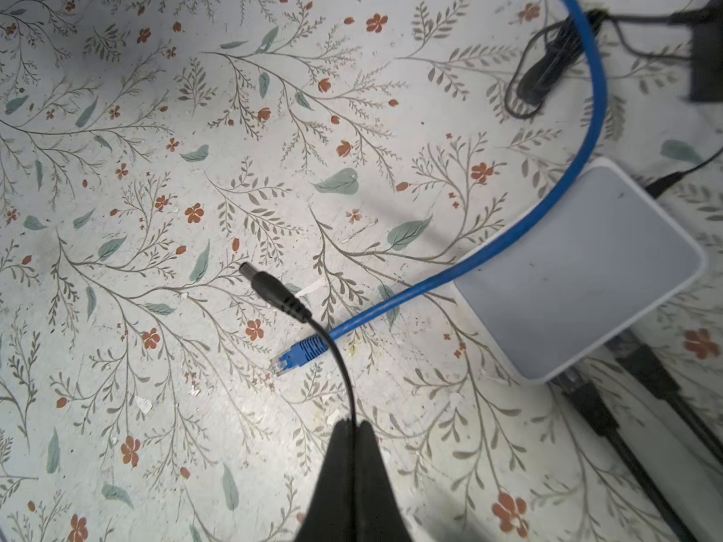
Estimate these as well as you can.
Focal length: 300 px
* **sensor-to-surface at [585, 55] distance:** 0.20 metres
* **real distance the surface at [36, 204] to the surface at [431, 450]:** 0.40 metres
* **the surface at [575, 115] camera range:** 0.19 metres
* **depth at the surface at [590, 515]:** 0.16 metres
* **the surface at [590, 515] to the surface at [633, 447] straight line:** 0.04 metres
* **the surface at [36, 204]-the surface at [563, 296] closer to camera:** the surface at [563, 296]
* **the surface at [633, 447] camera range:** 0.16 metres
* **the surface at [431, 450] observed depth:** 0.18 metres
